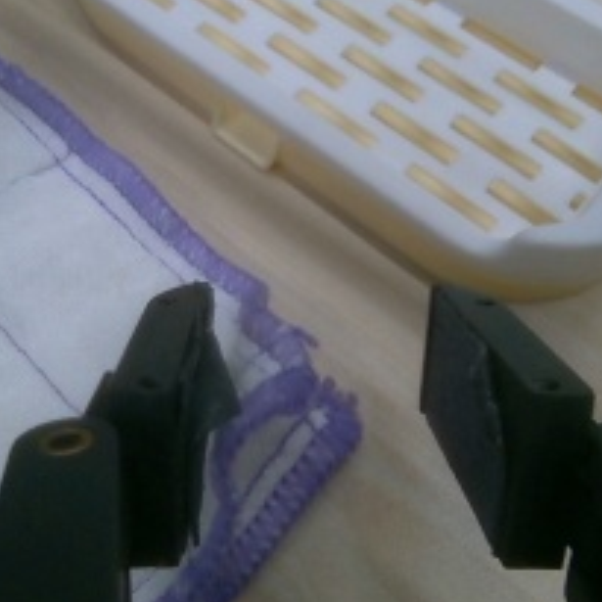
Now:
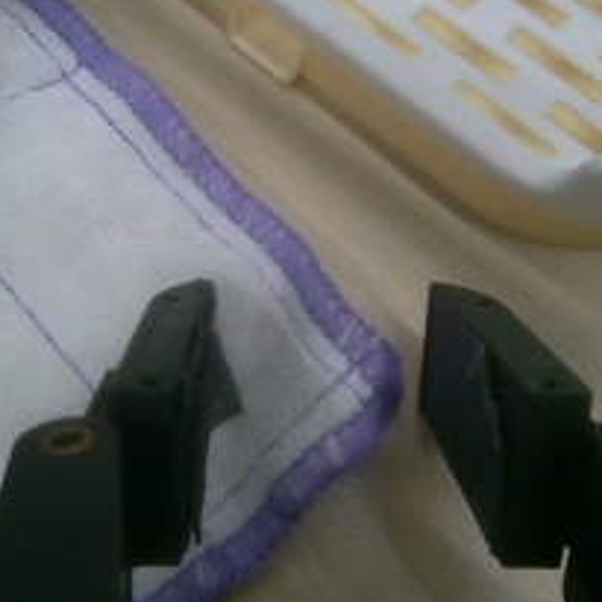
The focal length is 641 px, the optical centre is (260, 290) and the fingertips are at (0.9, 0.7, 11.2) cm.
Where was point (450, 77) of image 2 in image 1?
[404, 162]
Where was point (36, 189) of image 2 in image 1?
[39, 261]
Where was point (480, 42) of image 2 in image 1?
[428, 130]
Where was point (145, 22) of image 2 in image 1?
[140, 119]
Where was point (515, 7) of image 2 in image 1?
[457, 98]
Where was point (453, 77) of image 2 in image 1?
[406, 162]
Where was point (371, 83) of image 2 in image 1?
[337, 169]
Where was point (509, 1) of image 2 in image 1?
[451, 93]
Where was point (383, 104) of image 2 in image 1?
[348, 186]
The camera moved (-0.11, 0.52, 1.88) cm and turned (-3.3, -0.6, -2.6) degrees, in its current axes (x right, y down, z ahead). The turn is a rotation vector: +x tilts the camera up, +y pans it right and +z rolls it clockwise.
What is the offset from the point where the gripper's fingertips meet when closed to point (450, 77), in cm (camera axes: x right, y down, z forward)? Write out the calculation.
Match in image 1: (404, 162)
Lens distortion: small
With the camera's turn undone = (404, 162) rotated by (3.3, 0.6, 2.6) degrees = (420, 130)
Shift in y = 130 - 77 = 53 px
Pixels from centre = 130 - 290 = -160 px
Depth = (focal length * move down - pixels from centre * move ahead) / shift = (641 * 0.52 - (-160) * 1.88) / 53 = (333.32 - (-300.8)) / 53 = 634.12 / 53 = 12.0 cm
Right of the camera = (x - centre x) * depth / focal length = (450 - 260) * 12.0 / 641 = 3.6 cm
Down from the camera = (y - centre y) * depth / focal length = (77 - 290) * 12.0 / 641 = -4.0 cm
Offset = (right, down, depth) - fingertips = (3.6, -4.0, 12.0) - (0.9, 0.7, 11.2) = (2.7, -4.7, 0.8) cm
Between the fingers? no
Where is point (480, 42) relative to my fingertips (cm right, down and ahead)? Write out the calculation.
Match in image 1: (428, 130)
Lens distortion: small
With the camera's turn undone = (428, 130) rotated by (3.3, 0.6, 2.6) degrees = (446, 98)
Shift in y = 98 - 42 = 56 px
Pixels from centre = 98 - 290 = -192 px
Depth = (focal length * move down - pixels from centre * move ahead) / shift = (641 * 0.52 - (-192) * 1.88) / 56 = (333.32 - (-360.96)) / 56 = 694.28 / 56 = 12.4 cm
Right of the camera = (x - centre x) * depth / focal length = (480 - 260) * 12.4 / 641 = 4.3 cm
Down from the camera = (y - centre y) * depth / focal length = (42 - 290) * 12.4 / 641 = -4.8 cm
Offset = (right, down, depth) - fingertips = (4.3, -4.8, 12.4) - (0.9, 0.7, 11.2) = (3.4, -5.5, 1.2) cm
Between the fingers? no
